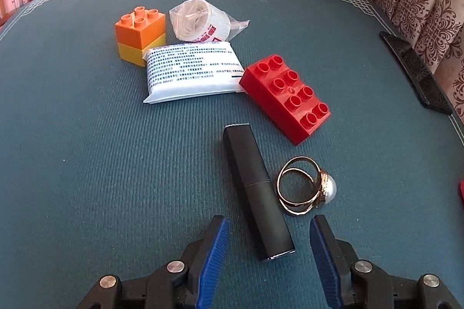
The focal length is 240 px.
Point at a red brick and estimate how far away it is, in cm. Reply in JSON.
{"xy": [288, 97], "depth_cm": 15.7}
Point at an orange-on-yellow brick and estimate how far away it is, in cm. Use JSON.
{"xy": [140, 34], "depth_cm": 14.1}
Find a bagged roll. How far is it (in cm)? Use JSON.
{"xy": [198, 18], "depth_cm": 15.2}
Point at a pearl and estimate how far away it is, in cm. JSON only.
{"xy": [305, 185], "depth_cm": 15.5}
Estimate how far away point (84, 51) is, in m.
0.164
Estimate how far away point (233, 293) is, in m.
0.112
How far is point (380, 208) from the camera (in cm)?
16.2
